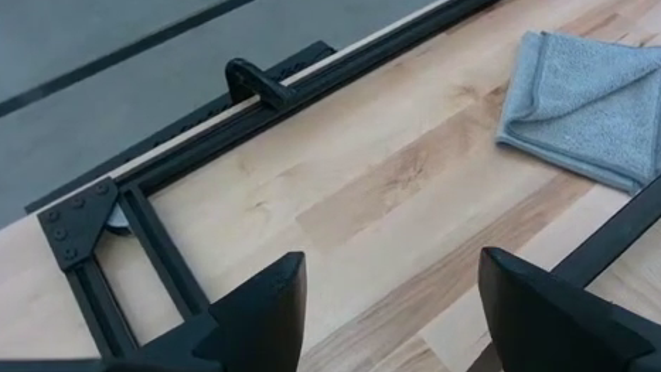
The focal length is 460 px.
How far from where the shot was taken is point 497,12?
514mm

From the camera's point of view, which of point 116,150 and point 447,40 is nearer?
point 447,40

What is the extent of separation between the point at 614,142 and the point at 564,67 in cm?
9.1

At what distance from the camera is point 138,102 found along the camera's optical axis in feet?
5.40

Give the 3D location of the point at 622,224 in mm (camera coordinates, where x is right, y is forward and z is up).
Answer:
(105, 159, -14)

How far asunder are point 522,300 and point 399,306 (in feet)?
0.85

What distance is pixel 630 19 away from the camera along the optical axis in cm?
49.7

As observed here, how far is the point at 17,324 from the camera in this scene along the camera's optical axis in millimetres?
341

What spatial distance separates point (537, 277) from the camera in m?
0.09

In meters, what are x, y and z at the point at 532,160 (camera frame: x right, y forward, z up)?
(0.179, 0.397, 0.022)

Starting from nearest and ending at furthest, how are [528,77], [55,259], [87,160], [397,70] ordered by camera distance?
[55,259] → [528,77] → [397,70] → [87,160]

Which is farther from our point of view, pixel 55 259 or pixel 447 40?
pixel 447 40

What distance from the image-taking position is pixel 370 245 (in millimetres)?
362

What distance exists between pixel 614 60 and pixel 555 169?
5.57 inches

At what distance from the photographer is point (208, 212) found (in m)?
0.39

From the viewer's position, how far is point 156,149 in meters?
0.41

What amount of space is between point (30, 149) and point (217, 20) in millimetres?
833

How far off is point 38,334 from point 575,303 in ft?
1.23

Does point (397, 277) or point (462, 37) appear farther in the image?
point (462, 37)

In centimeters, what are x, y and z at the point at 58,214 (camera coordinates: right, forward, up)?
(-21.3, 36.7, -2.2)

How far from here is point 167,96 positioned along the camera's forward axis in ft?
5.41

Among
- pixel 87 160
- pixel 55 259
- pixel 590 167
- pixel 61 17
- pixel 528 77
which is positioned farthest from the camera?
pixel 61 17

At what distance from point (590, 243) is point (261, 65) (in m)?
1.66
